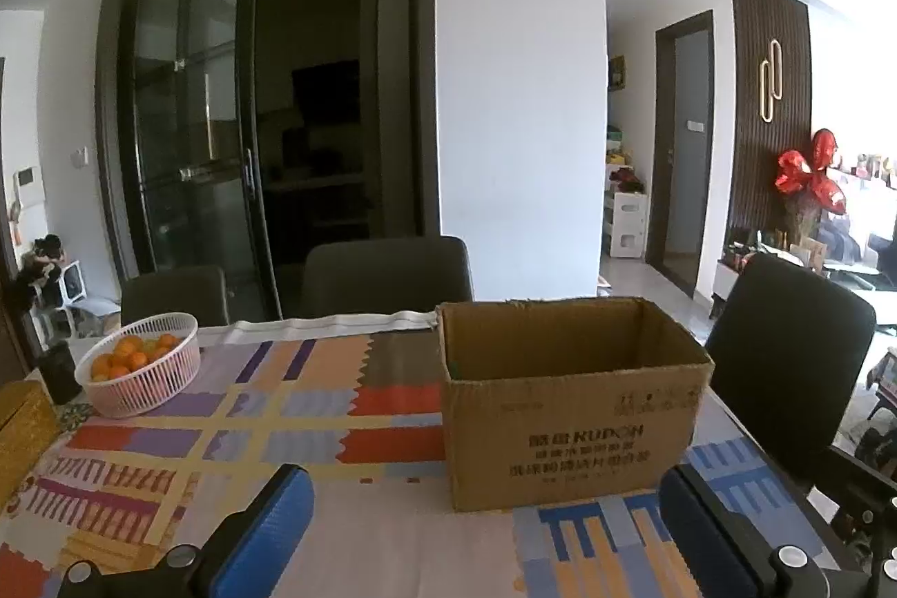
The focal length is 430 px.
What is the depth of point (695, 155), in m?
2.92
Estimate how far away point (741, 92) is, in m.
1.83
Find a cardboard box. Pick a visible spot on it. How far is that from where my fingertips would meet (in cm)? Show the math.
Where the fingertips would meet: at (485, 458), depth ≈ 13.1 cm
Cardboard box: at (571, 402), depth ≈ 32.2 cm
Forward = object depth − fingertip depth = 32.2 − 13.1 = 19.1 cm
Right of the fingertips ≈ 6.6 cm
Down from the fingertips ≈ 0.7 cm
Straight-line distance = √(forward² + right² + down²) = √(19.1² + 6.6² + 0.7²) = 20.2 cm
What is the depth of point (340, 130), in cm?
170.1
